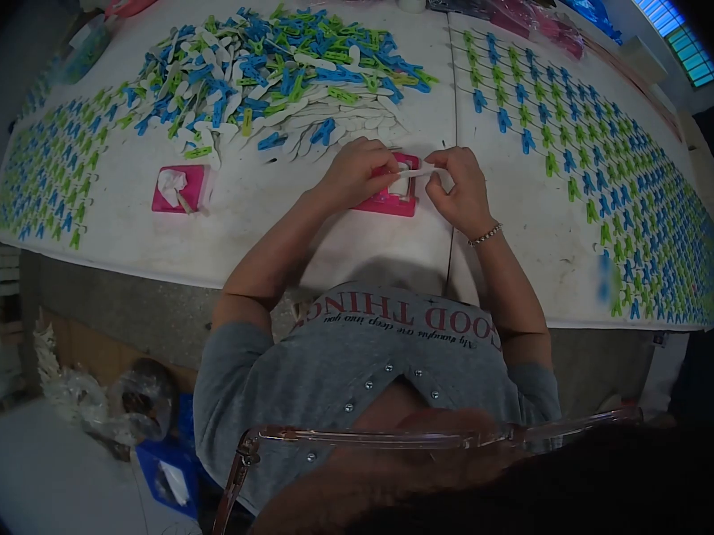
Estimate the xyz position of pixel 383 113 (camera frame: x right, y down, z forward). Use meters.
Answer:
(0.049, -0.273, 0.430)

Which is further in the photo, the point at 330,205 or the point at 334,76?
the point at 334,76

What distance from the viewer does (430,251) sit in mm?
442

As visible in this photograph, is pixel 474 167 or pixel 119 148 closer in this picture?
pixel 474 167

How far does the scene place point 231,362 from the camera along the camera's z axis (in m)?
0.23

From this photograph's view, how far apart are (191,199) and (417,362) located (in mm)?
446

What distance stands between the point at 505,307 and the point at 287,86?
50.4 centimetres

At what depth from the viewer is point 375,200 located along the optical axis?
0.41m

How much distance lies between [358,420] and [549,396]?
0.22 meters

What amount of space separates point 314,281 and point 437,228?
221 millimetres

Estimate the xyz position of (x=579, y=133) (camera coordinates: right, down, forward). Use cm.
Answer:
(51.4, -31.1, 41.7)

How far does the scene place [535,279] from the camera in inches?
16.95

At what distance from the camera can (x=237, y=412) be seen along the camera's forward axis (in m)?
0.18

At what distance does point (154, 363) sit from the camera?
1.18m

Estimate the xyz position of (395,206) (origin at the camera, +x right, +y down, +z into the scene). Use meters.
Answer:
(0.059, -0.094, 0.412)

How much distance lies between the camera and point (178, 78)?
0.37m

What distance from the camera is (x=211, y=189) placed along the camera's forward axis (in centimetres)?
43.5

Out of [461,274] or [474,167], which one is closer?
[474,167]

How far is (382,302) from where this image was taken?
0.932ft

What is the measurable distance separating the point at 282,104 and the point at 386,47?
257 millimetres

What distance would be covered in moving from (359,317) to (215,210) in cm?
33.7
